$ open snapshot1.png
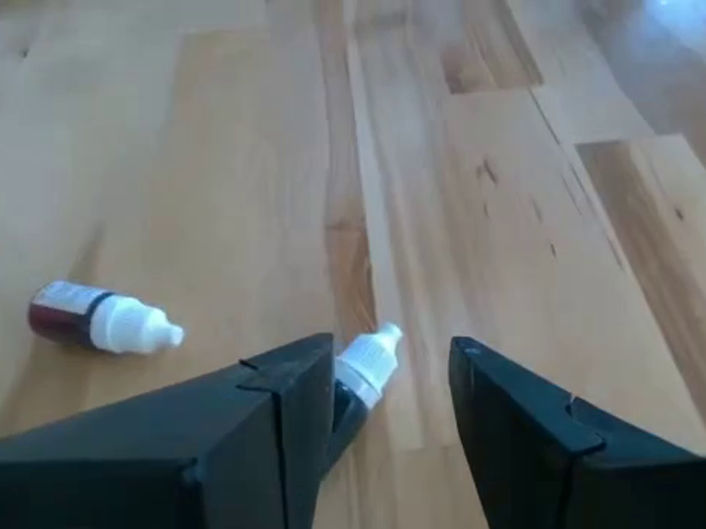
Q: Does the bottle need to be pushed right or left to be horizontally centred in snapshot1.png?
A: right
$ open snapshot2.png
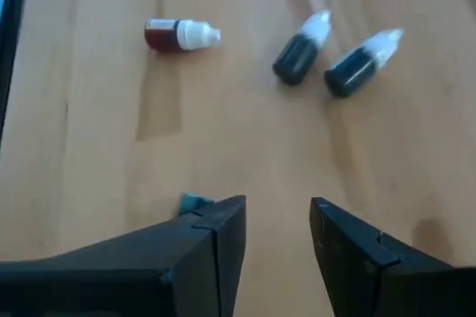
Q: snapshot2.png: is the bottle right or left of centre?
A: right
